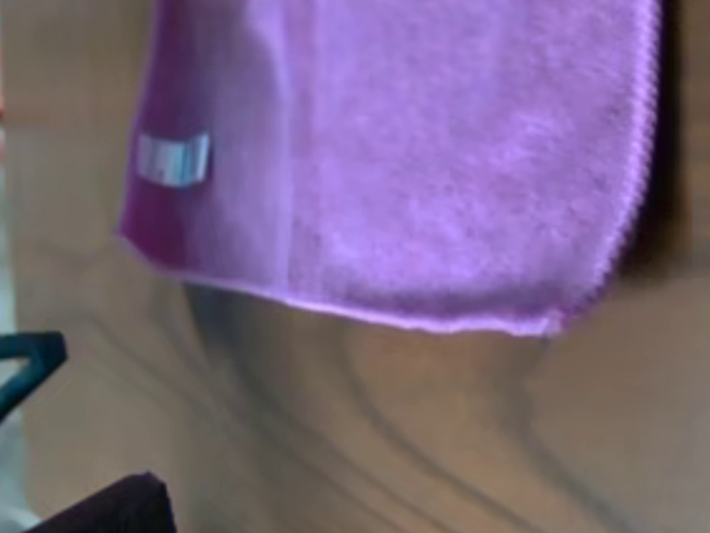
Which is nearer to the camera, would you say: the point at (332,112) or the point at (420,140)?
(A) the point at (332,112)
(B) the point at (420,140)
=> (B)
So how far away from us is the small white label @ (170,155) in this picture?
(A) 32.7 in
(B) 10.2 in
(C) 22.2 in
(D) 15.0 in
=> (D)
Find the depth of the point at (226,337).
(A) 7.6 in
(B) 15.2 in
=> (B)
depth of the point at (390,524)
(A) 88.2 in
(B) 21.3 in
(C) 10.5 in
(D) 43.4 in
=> (C)
